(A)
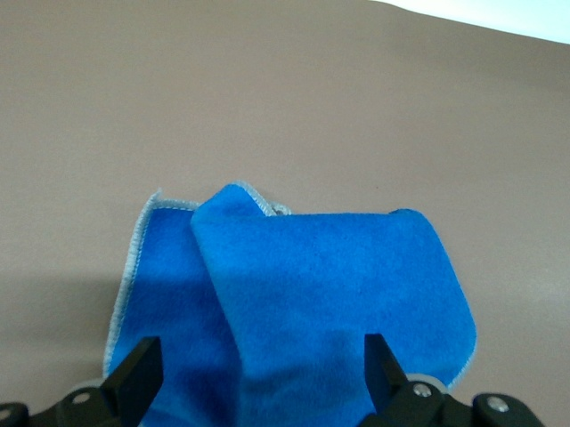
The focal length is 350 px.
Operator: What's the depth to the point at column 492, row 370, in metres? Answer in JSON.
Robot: {"answer_m": 0.217}
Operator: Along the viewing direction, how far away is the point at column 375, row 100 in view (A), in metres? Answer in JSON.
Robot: {"answer_m": 0.249}
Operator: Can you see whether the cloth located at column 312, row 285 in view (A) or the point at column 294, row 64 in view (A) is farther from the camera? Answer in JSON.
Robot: {"answer": "point at column 294, row 64 in view (A)"}
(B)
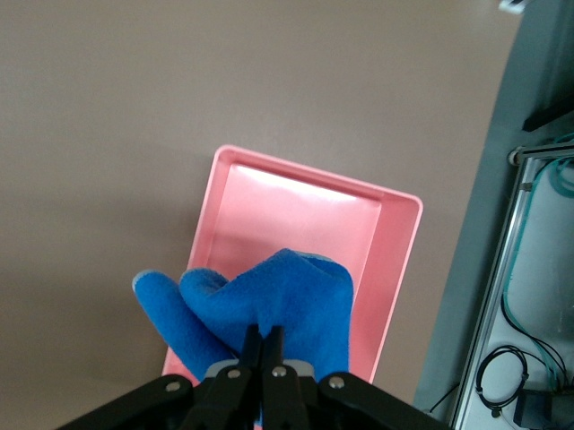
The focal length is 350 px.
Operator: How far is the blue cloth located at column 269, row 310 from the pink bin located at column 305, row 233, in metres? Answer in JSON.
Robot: {"answer_m": 0.326}
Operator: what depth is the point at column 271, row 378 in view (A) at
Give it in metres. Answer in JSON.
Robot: {"answer_m": 0.150}
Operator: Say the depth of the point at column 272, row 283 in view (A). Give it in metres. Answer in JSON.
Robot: {"answer_m": 0.160}
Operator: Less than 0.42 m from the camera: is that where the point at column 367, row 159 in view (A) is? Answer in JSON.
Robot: {"answer": true}
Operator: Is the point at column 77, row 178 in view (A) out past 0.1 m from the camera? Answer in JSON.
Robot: {"answer": true}
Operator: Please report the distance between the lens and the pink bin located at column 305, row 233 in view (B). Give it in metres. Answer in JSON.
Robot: {"answer_m": 0.487}
